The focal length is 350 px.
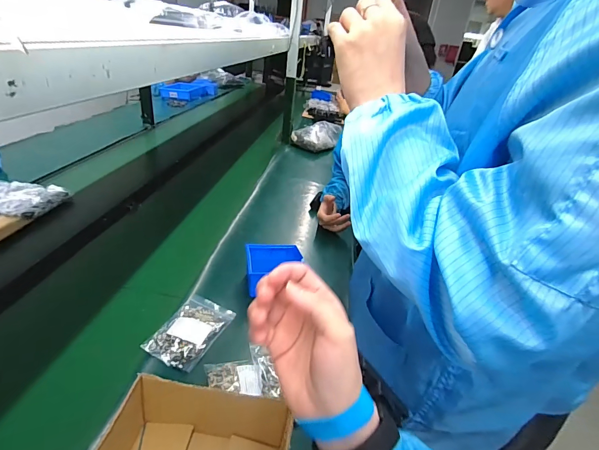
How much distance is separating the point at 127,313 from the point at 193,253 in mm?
226

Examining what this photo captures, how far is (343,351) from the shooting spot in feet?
0.836

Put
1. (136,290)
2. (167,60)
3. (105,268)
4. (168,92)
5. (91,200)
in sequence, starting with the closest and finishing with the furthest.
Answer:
(167,60)
(136,290)
(105,268)
(91,200)
(168,92)

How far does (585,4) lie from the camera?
22.5cm

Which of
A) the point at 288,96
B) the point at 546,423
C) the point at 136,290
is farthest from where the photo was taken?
the point at 288,96

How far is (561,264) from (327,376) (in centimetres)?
16.9

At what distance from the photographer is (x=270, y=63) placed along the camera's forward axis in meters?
2.619

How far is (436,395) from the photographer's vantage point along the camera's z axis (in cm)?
40.4

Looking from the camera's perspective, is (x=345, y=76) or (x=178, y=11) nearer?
(x=345, y=76)

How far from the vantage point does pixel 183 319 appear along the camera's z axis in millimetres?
648

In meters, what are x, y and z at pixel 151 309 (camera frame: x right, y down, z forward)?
(-0.294, 0.168, 0.688)

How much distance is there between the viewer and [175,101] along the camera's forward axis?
7.590 ft

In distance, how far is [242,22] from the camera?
155.8cm

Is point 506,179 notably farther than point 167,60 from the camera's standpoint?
No

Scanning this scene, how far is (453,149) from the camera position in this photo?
333 millimetres

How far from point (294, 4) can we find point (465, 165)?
1.423 metres

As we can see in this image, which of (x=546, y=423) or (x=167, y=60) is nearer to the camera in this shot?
(x=167, y=60)

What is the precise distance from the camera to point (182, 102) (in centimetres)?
230.9

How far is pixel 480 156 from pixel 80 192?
1176mm

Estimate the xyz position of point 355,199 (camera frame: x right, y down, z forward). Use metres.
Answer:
(0.052, -0.024, 0.320)

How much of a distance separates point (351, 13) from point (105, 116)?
205.2 cm

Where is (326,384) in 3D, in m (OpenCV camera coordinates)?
(0.019, 0.117, 0.255)

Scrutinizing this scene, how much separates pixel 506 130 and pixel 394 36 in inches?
5.92
